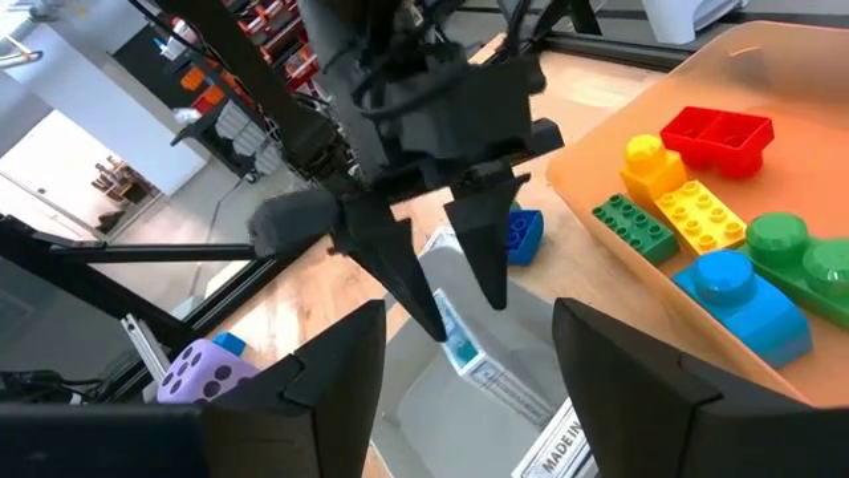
> Panning which way, left or right, would bring the yellow brick located at x=709, y=226 through the centre of the view before it exits?
right
> Should a rope on the square green brick located at x=650, y=238 be pulled rightwards to centre it in the frame?
no
